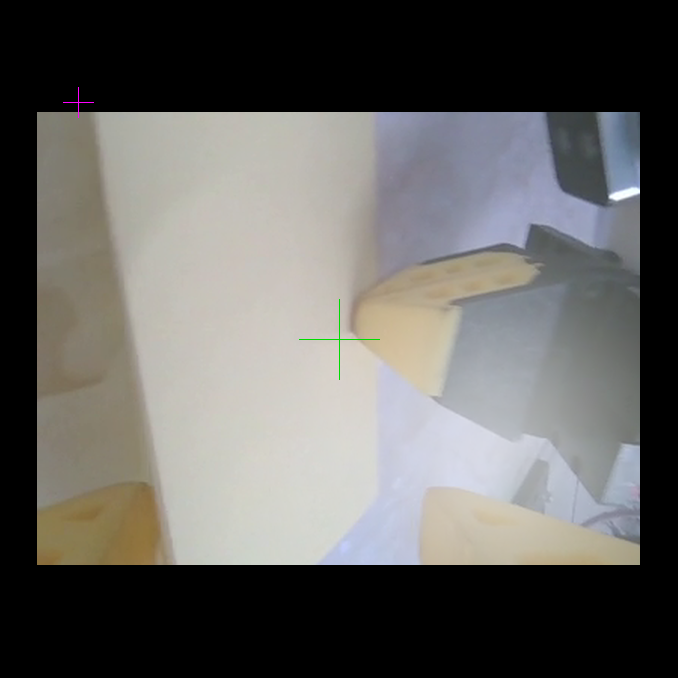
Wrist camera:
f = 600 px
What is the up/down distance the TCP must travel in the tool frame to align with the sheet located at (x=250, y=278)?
up by 0.3 cm

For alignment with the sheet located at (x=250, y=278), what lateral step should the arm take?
left by 1.1 cm

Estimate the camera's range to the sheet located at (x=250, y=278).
16.8 cm

